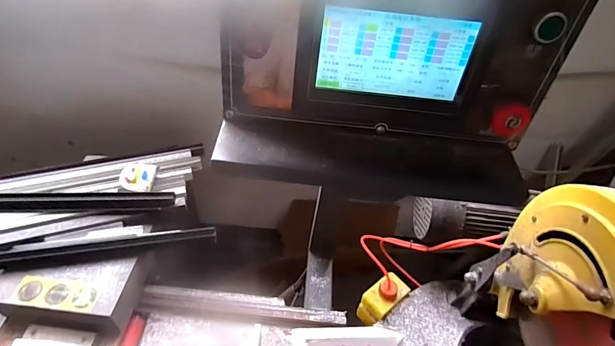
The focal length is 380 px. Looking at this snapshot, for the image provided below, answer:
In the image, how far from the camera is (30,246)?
0.71 meters

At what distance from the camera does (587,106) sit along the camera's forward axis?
954 millimetres

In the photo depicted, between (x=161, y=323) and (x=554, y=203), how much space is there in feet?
2.41

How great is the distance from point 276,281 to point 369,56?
1163 mm

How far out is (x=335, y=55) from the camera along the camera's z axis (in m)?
0.39

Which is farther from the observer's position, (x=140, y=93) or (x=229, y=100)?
(x=140, y=93)

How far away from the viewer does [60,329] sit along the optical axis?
0.67 metres

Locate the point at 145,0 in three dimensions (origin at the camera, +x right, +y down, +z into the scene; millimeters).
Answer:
(-555, -592, 1282)

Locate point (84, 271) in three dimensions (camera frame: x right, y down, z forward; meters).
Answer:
(-0.412, 0.181, 0.696)

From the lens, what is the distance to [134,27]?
133.2 cm

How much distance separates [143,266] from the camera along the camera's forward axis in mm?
752

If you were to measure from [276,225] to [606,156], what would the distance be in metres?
1.01

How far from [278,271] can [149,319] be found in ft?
2.28

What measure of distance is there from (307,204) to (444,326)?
2.272 feet

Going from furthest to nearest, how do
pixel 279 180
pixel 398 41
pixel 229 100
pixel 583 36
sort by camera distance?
pixel 279 180
pixel 583 36
pixel 229 100
pixel 398 41

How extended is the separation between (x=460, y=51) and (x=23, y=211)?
2.754 ft

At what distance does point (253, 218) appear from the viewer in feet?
4.62

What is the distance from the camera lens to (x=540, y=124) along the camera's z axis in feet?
3.41

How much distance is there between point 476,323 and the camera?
0.76 meters

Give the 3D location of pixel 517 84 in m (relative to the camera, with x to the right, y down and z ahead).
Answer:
(0.229, -0.096, 0.410)

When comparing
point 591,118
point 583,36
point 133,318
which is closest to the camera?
point 133,318

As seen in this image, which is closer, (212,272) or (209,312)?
(209,312)

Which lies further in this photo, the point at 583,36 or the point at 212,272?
the point at 212,272
